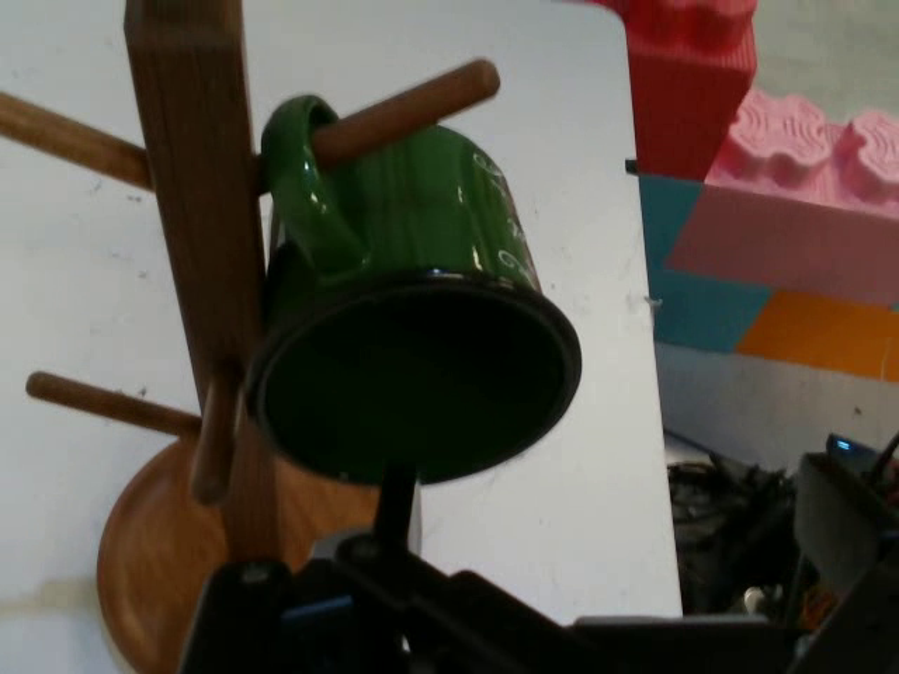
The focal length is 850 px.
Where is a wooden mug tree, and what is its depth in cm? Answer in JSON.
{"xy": [214, 499], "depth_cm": 19.6}
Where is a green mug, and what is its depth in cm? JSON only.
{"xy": [416, 350], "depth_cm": 26.9}
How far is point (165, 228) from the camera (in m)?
0.199
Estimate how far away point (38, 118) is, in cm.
17.9
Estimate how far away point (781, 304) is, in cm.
108.3
